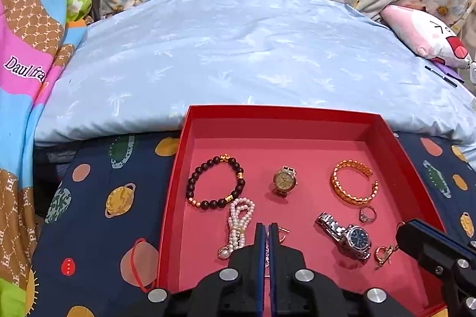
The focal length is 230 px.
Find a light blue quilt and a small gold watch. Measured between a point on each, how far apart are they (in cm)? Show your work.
Light blue quilt: at (259, 44), depth ≈ 40.5 cm
Small gold watch: at (284, 180), depth ≈ 22.1 cm
Offset across the image ≈ 25.6 cm
Depth offset = 40.5 − 22.1 = 18.4 cm
Straight-line distance = √(offset across the image² + depth offset²) = √(25.6² + 18.4²) = 31.5 cm
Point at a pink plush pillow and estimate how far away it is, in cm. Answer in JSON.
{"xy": [424, 34], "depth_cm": 62.2}
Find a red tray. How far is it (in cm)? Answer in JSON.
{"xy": [267, 139], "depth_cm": 28.0}
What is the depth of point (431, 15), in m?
0.660
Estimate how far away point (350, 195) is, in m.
0.230
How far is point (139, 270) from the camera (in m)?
0.164
